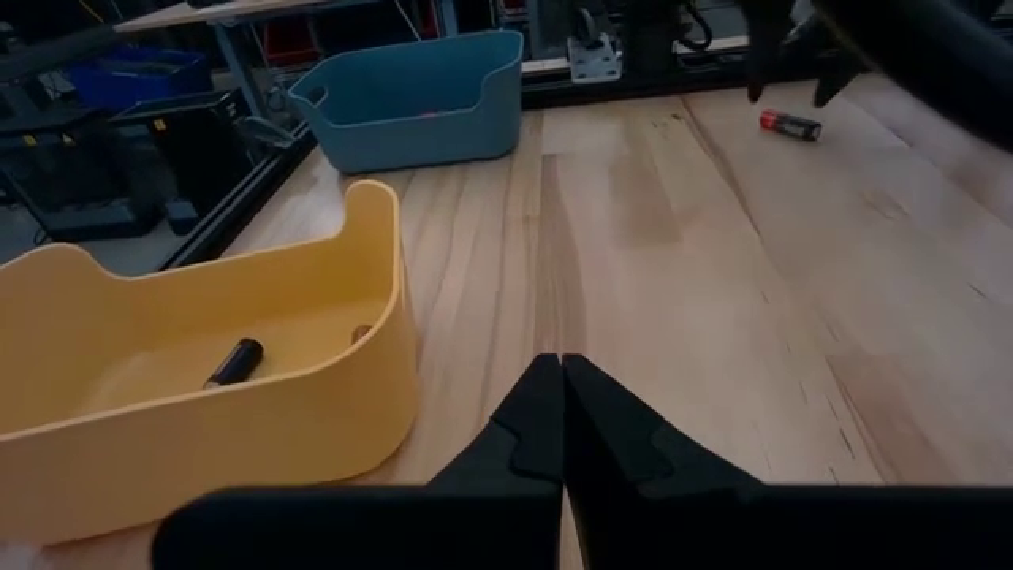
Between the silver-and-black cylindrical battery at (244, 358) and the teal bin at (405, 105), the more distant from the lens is the teal bin.
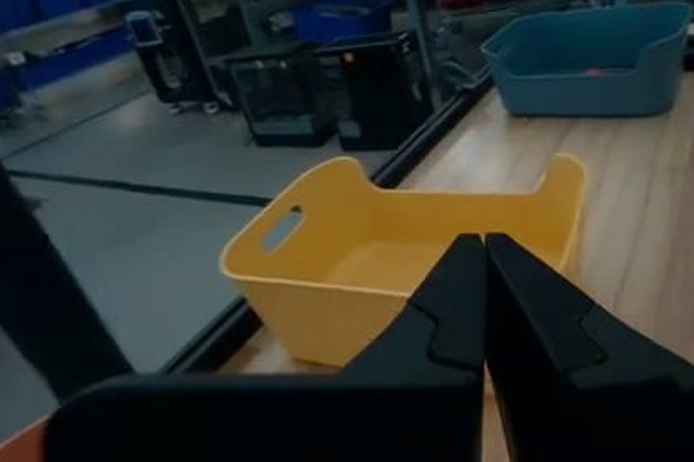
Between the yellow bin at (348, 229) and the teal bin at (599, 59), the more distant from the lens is the teal bin.
